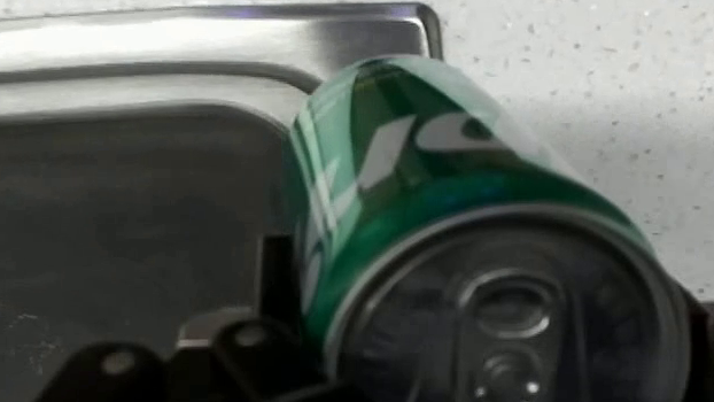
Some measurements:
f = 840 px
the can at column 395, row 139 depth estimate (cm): 15
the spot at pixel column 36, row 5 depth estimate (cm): 34
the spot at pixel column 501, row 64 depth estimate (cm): 35
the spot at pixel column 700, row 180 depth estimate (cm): 36
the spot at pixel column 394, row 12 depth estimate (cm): 33
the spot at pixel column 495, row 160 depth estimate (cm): 14
